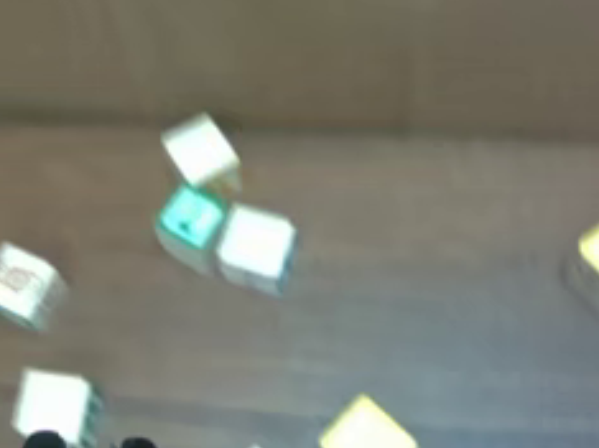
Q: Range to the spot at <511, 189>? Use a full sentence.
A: From the viewpoint of this photo, the spot at <511, 189> is 46.2 cm away.
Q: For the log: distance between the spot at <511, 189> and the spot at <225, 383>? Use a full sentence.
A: The distance separating the spot at <511, 189> and the spot at <225, 383> is roughly 17.9 cm.
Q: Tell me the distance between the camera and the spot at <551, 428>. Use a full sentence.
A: In camera coordinates, the spot at <551, 428> has a depth of 40.9 cm.
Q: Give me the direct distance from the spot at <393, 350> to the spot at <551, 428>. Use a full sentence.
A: The spot at <393, 350> and the spot at <551, 428> are 7.4 cm apart.
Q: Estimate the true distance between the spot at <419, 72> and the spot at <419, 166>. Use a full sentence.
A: The distance from the spot at <419, 72> to the spot at <419, 166> is 6.1 cm.
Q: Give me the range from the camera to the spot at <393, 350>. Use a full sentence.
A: The estimated depth of the spot at <393, 350> from the camera is 42.5 cm.
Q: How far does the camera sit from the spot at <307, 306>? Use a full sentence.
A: The distance between the lens and the spot at <307, 306> is 43.6 cm.
